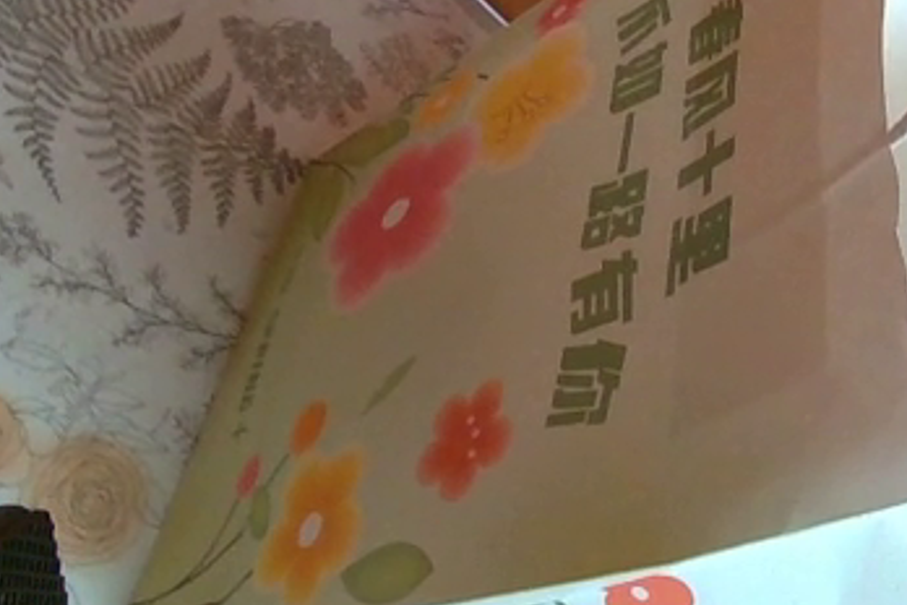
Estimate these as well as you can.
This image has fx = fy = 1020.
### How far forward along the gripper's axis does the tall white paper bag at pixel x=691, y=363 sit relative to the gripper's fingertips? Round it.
9 centimeters

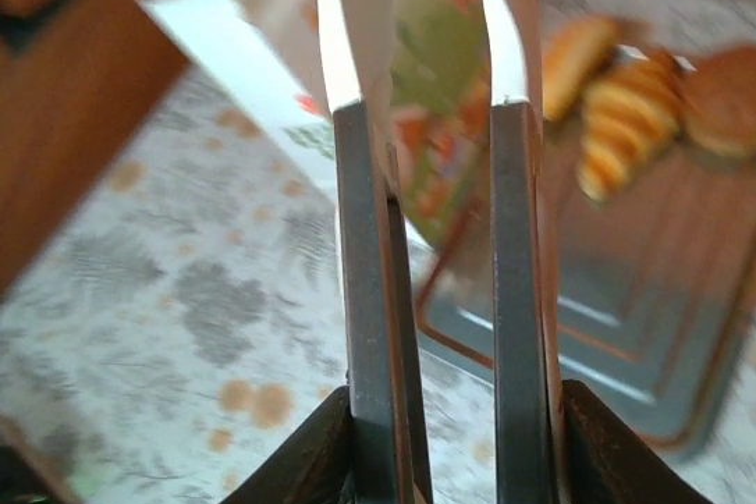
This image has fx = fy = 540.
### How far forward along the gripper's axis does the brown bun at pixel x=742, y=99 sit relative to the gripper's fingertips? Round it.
35 centimeters

